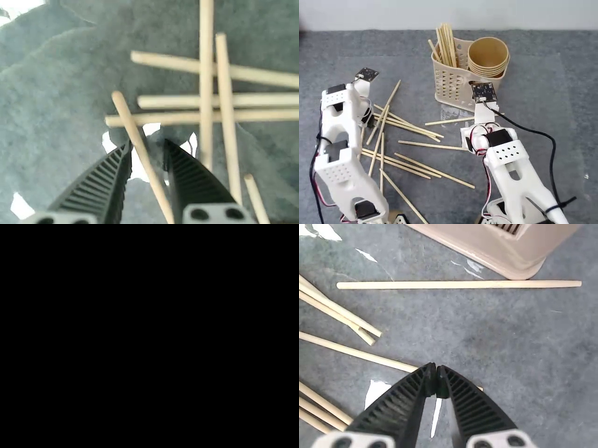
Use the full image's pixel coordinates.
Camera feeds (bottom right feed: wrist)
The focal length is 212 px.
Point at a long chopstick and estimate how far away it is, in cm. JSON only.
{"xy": [355, 351], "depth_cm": 18.3}
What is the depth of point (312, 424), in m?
0.185
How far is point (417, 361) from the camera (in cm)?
17.8
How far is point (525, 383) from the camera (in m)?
0.169
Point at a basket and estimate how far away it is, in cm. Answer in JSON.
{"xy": [509, 247], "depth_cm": 13.1}
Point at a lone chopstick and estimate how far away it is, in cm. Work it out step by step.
Pixel: (458, 284)
Opposite edges: (336, 285), (581, 283)
Apparent size = sqrt((581 - 336)^2 + (285 - 283)^2) = 245 px
Physical size: about 19.9 cm
Distance = focal length * physical size / apparent size = 212 * 19.9 / 245 = 17.2 cm
